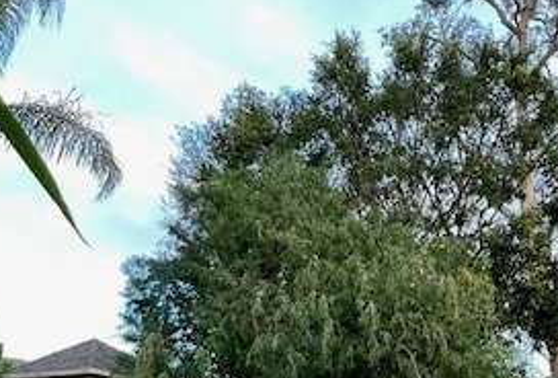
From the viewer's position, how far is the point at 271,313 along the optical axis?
10.3m

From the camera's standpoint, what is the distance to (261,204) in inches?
444

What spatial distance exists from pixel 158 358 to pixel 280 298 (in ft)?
6.04

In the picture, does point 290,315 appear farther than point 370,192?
No

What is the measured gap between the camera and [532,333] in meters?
14.7

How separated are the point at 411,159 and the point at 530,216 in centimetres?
199

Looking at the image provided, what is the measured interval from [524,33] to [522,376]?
746 centimetres

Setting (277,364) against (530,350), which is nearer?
(277,364)

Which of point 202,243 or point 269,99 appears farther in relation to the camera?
point 269,99

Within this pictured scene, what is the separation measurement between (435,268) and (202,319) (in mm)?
2788

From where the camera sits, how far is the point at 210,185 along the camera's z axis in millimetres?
11793

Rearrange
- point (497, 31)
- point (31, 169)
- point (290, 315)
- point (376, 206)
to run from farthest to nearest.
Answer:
point (497, 31) → point (376, 206) → point (290, 315) → point (31, 169)

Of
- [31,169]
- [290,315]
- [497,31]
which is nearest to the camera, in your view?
[31,169]

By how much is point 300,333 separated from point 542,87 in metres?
6.53

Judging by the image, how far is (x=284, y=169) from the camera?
11.7 metres

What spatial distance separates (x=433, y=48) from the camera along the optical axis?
47.3 ft

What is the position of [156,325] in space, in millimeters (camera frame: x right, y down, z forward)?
(-1559, 1743, 11804)

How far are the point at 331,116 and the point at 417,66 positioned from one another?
147 centimetres

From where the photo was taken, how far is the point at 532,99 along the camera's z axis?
14.5m

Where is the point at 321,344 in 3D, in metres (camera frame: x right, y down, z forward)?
(0.45, 1.64, 9.80)

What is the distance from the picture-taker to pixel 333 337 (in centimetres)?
983

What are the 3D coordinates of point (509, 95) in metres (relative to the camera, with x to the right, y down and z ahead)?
(3.48, -1.39, 14.34)

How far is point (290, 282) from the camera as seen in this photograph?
10.7 meters
